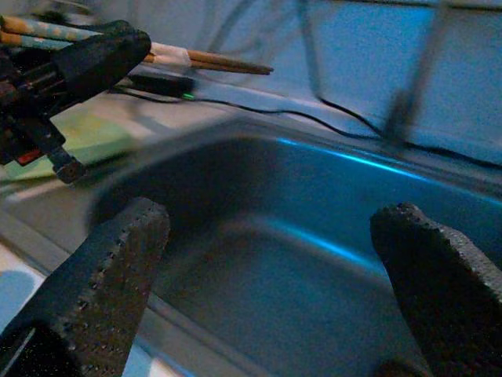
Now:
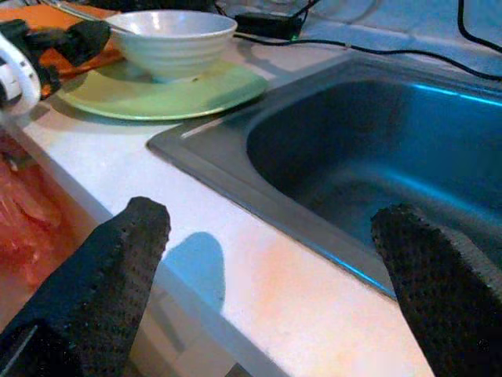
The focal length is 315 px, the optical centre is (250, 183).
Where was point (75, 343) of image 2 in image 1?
on the gripper
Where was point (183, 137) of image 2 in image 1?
[13, 200]
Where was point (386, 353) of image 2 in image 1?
out of view
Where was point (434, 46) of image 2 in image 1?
[307, 108]
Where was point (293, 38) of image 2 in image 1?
[186, 97]
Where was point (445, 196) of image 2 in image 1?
[326, 243]
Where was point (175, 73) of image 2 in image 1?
hidden
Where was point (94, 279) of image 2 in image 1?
on the gripper
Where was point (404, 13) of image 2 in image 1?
[279, 79]
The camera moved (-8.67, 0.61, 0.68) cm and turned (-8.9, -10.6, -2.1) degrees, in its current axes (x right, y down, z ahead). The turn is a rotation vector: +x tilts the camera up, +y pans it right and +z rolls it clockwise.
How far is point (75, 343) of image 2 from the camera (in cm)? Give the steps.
Same point in image 1: it moves with the camera, so can't triangulate
Depth by eye ≈ 5.4 cm
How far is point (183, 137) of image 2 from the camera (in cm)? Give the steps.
Same point in image 1: (13, 200)
Lens distortion: small
Without the rotation = (13, 200) rotated by (8.9, 10.6, 2.1) degrees = (93, 145)
Parallax in x = 93 - 183 = -90 px
Pixels from centre = 93 - 250 = -157 px
Depth = (focal length · move right - pixels from centre · move ahead) / parallax = (315 · (-8.67) - (-157) · 0.68) / (-90) = (-2731.05 - (-106.76)) / (-90) = -2624.29 / (-90) = 29.2 cm
